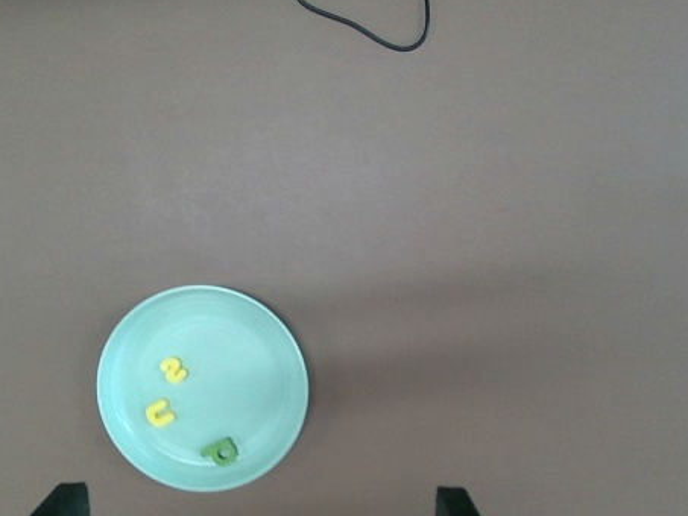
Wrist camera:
The estimated depth of point [25, 305] from the camera is 551mm.
The straight-line distance between point [94, 430] and point [93, 223] is 205mm.
Point [93, 223] lies at roughly 552mm from the camera.
The camera sees point [609, 380] at a depth of 590mm.
distance from point [140, 358] to point [304, 222] is roughly 206mm
The distance between the lens and point [635, 284] is 586mm.
